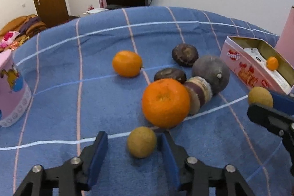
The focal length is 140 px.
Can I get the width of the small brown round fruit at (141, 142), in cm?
Close to 2.5 centimeters.
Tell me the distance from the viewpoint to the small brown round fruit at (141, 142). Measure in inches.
I'd estimate 4.1 inches.
